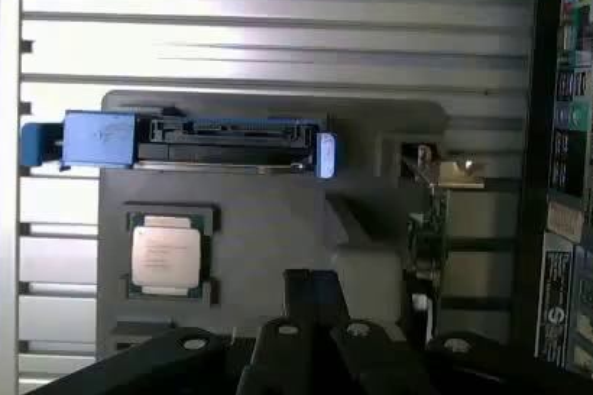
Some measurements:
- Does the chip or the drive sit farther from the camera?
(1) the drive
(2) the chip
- 2
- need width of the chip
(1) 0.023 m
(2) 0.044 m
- 2
